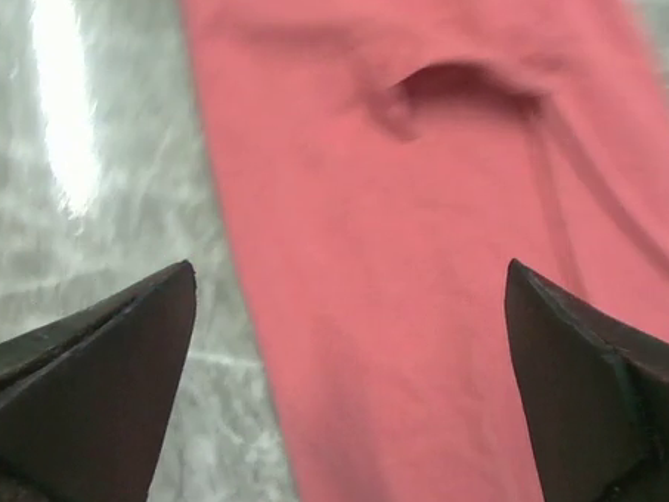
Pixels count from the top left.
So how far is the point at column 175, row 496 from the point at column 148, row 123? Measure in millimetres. 186 millimeters
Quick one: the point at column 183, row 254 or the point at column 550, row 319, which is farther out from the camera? the point at column 183, row 254
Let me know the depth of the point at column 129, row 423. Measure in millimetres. 115 millimeters
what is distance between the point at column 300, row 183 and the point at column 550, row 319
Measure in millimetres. 206 millimeters
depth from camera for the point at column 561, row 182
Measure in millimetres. 318 millimeters
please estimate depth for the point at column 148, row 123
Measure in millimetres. 299 millimeters
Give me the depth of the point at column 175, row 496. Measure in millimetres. 297 millimeters
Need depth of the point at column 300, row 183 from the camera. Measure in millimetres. 301 millimeters
